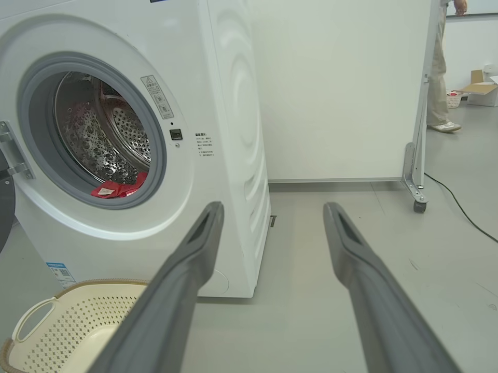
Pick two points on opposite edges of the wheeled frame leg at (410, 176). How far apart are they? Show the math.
Real span ~ 23.9 cm
Edge pixels: (405, 149), (418, 212)
Span in the image = sqrt((418 - 405)**2 + (212 - 149)**2) = 64 px
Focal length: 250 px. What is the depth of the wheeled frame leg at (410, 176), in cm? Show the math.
Depth = focal length * real span / span in the image = 250 * 23.9 / 64 = 93.4 cm
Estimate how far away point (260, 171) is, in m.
0.798
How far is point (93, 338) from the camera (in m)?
0.594
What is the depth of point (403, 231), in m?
0.834
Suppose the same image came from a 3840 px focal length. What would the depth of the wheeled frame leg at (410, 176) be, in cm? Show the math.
Depth = focal length * real span / span in the image = 3840 * 23.9 / 64 = 1434.0 cm
